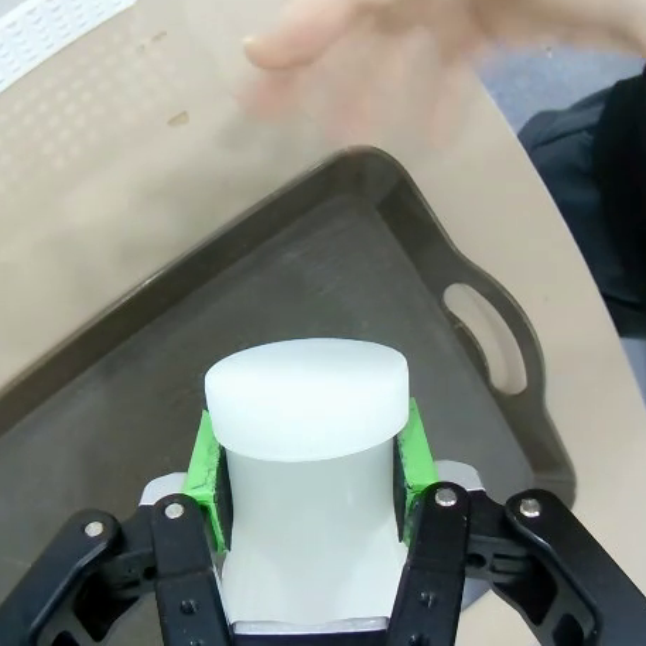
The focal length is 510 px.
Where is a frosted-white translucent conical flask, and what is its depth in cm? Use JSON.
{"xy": [310, 413], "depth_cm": 11.1}
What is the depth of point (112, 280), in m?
0.273
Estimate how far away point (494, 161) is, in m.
0.312
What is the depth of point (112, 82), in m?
0.265
